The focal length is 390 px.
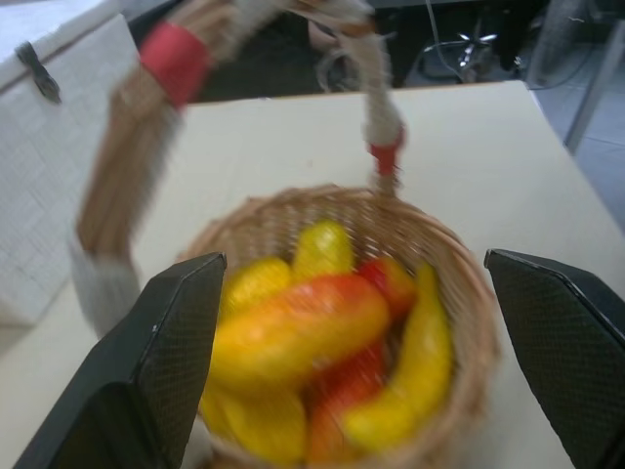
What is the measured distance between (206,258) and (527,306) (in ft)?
0.246

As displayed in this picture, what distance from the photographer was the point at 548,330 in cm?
7.7

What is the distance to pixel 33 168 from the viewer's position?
302mm

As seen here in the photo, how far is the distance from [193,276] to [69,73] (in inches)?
13.09

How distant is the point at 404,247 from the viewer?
0.941 feet

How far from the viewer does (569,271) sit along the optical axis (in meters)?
0.076

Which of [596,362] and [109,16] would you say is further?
[109,16]

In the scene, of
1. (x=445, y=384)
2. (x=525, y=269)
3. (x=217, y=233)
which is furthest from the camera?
(x=217, y=233)

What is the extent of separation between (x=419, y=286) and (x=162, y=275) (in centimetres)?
22.2

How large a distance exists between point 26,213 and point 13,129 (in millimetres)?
71

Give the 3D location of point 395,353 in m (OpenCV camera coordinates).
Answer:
(0.056, 0.080, 0.261)

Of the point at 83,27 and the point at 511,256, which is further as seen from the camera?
the point at 83,27

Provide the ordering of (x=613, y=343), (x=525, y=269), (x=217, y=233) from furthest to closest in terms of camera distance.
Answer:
(x=217, y=233) → (x=525, y=269) → (x=613, y=343)

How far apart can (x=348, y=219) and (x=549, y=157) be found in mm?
295

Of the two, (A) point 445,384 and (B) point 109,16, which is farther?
(B) point 109,16

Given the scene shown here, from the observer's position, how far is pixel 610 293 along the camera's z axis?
0.069 m

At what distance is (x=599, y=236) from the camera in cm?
35.0

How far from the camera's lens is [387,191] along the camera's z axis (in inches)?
10.73

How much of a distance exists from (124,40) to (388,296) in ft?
1.142

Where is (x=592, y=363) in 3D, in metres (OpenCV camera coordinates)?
(0.048, 0.022, 0.065)

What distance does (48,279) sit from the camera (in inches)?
14.12

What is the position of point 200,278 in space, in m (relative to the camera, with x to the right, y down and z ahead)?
(-0.024, 0.009, 0.084)

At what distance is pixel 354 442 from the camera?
0.193m
